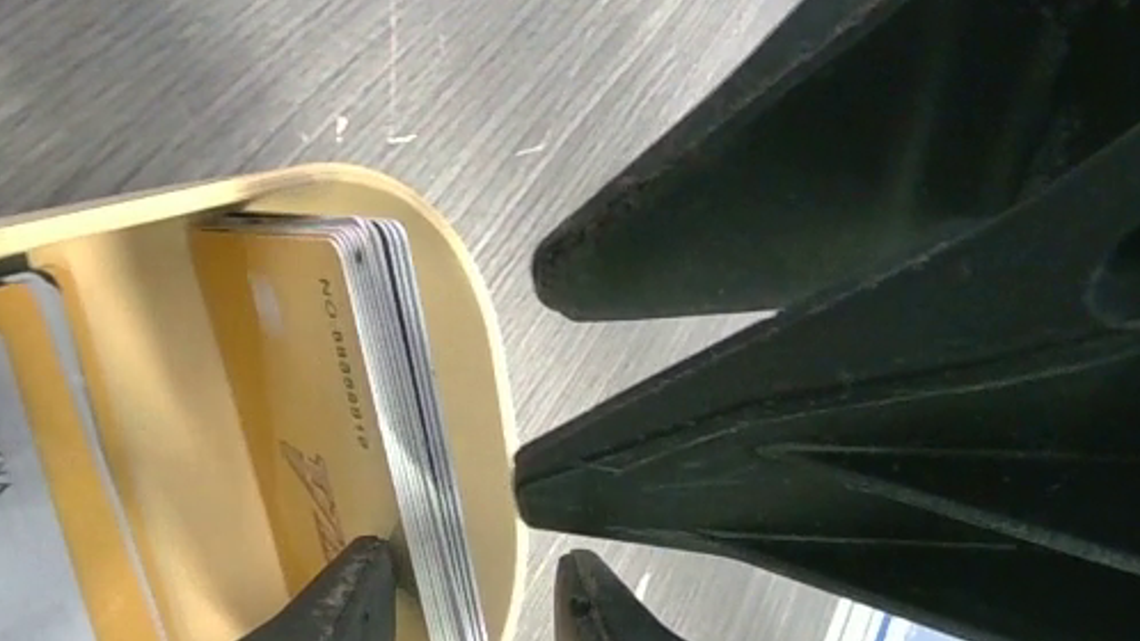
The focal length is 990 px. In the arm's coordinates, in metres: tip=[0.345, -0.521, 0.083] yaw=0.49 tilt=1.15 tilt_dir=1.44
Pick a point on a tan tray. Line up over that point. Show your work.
Tan tray: pixel (179, 500)
Where the gripper would land: (274, 531)
Gap right in the image ≈ -0.015 m
Gap up in the image ≈ 0.007 m
Image right, in the arm's axes = (cos(yaw), sin(yaw)) = (cos(0.49), sin(0.49)) = (0.882, 0.471)
Image up, in the arm's axes = (-sin(yaw), cos(yaw)) = (-0.471, 0.882)
Move = gap right × image right + gap up × image up = -0.015 × (0.882, 0.471) + 0.007 × (-0.471, 0.882) = (-0.017, -0.001) m
Target = tip + move = (0.345, -0.521) + (-0.017, -0.001) = (0.328, -0.522) m
Distance to move = √((-0.017)² + (-0.001)²) = 0.017 m
Lined up before the move (within 0.02 m)? 0.017 < 0.02, so yes
